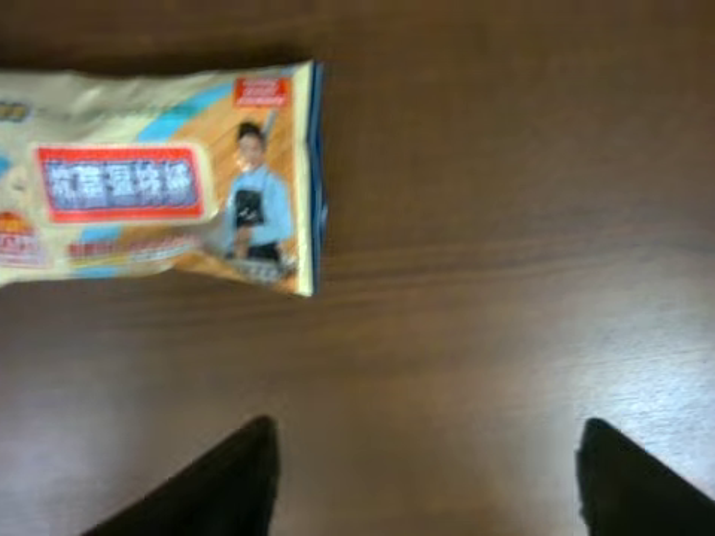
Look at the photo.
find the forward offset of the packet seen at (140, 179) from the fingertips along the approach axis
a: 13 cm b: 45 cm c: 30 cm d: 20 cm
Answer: d
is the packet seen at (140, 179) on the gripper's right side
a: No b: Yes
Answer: a
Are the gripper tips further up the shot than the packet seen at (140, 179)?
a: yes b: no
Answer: b
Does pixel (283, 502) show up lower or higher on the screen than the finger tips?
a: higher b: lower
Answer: b
